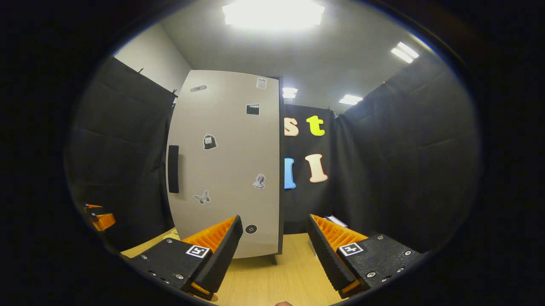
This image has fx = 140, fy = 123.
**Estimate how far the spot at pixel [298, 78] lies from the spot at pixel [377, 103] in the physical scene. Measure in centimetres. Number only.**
115.9

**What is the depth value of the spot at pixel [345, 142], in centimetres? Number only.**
42.7

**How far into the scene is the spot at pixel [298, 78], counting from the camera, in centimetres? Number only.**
117.2

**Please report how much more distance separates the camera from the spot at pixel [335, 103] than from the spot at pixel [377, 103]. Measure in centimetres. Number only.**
120.7

